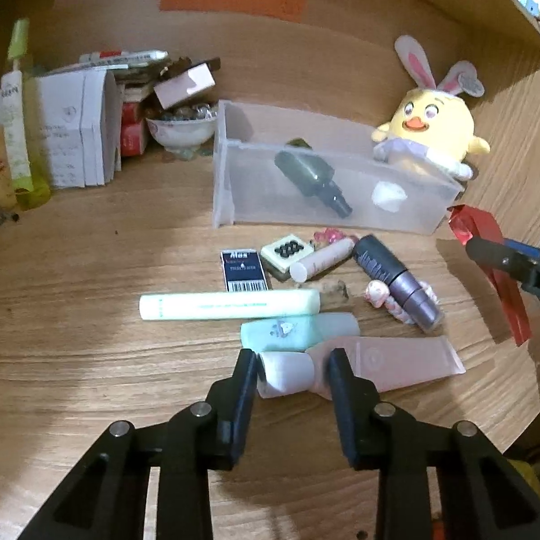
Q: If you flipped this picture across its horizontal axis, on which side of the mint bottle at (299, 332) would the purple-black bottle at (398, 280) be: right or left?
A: right
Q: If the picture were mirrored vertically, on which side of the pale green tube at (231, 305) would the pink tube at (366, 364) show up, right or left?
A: right
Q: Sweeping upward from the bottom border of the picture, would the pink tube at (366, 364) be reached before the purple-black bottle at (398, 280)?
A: yes
